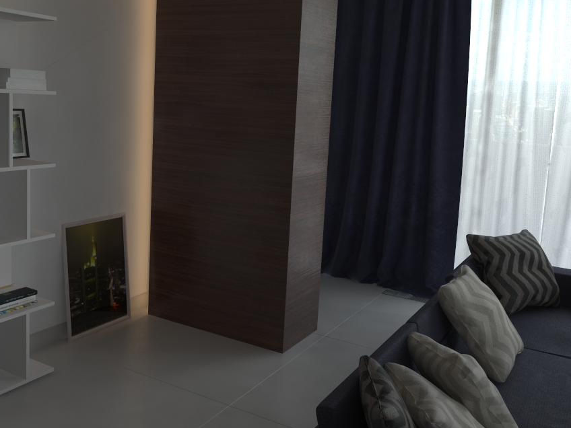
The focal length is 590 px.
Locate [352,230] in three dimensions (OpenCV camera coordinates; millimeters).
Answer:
(563, 136, 5018)

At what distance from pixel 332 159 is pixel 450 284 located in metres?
2.43

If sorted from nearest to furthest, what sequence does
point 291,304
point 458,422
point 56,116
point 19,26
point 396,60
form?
1. point 458,422
2. point 19,26
3. point 56,116
4. point 291,304
5. point 396,60

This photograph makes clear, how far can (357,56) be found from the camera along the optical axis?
4.80 meters

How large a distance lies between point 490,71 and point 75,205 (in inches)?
119

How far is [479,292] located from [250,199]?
1404 millimetres

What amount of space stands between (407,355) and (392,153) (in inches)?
107

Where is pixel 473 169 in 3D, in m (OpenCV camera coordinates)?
(1.45, -0.34, 4.56)

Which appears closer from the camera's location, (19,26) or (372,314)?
(19,26)

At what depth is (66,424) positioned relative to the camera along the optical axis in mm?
2706

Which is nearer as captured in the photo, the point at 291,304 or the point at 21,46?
the point at 21,46

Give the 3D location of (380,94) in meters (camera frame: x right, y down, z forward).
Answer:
(0.76, -0.95, 4.67)

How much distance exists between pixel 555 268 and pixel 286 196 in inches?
71.4

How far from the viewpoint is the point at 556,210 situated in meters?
4.31

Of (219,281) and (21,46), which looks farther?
(219,281)

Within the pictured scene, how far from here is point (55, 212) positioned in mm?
3397

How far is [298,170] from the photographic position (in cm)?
341

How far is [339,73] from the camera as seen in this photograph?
15.9 ft

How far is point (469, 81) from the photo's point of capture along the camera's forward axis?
446 cm

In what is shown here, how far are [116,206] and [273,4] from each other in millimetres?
1610

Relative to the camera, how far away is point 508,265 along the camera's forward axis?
11.4 feet

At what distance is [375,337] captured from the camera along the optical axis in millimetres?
3877

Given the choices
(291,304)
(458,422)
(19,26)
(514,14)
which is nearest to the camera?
(458,422)
